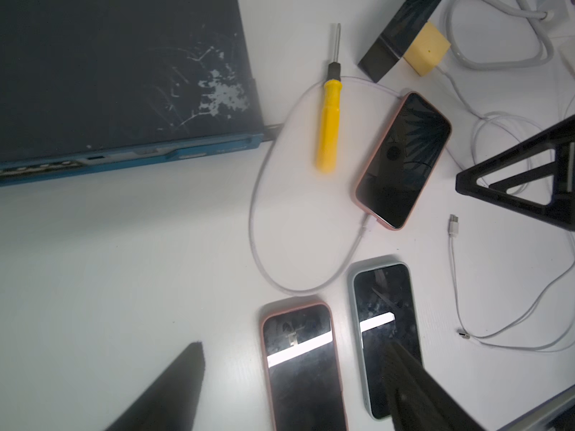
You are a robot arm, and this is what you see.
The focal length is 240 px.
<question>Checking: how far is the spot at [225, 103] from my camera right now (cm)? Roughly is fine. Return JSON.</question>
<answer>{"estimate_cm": 20}</answer>
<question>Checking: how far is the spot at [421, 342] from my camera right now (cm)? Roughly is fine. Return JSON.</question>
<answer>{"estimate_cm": 28}</answer>
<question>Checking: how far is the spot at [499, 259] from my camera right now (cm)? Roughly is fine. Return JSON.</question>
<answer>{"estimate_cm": 31}</answer>
